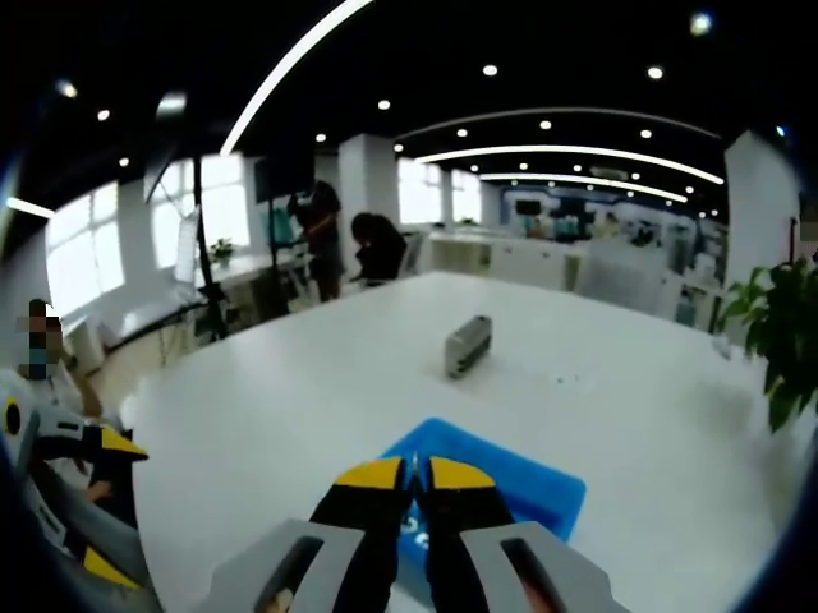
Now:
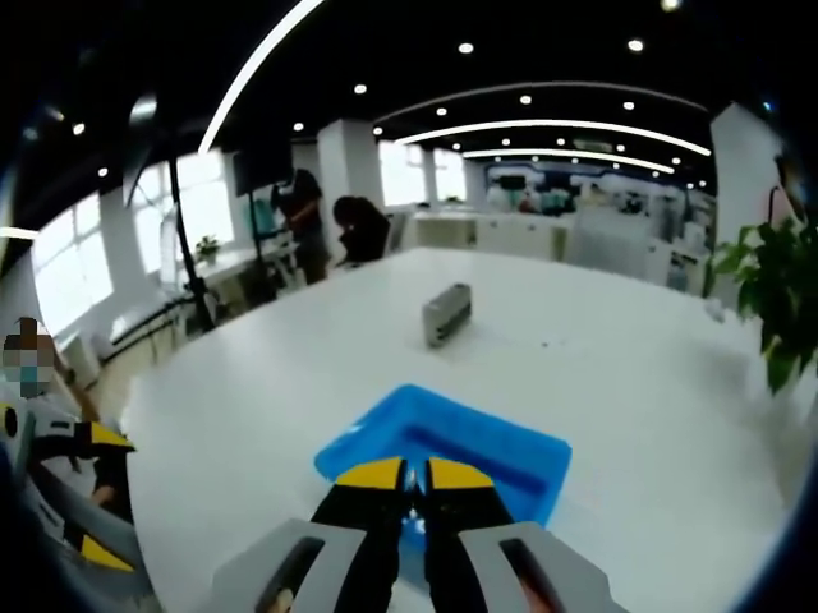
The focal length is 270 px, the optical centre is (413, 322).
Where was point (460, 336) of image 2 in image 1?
[480, 368]
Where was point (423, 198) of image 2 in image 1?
[439, 218]
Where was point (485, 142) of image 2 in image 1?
[502, 165]
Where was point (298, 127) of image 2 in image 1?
[320, 138]
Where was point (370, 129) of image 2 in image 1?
[390, 146]
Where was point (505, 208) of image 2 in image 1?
[519, 233]
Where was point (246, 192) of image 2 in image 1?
[266, 199]
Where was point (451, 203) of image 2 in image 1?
[467, 225]
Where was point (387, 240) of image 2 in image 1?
[403, 260]
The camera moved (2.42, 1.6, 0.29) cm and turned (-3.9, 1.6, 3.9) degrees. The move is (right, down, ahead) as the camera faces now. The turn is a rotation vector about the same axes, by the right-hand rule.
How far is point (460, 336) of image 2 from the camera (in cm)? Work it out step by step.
Match in image 1: (480, 368)
Lens distortion: small
With the camera's turn undone = (480, 368) rotated by (3.9, -1.6, -3.9) degrees = (474, 345)
Disparity in x = 474 − 460 = 14 px
Pixels from centre = 474 − 413 = 61 px
Depth = (focal length × move right − pixels from centre × move ahead) / disparity = (270 × 2.42 − 61 × 0.29) / 14 = (653.4 − 17.69) / 14 = 635.71 / 14 = 45.4 cm
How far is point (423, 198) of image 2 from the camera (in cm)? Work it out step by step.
Match in image 1: (439, 218)
Lens distortion: too large to triangulate
Depth by eye ≈ 542.1 cm
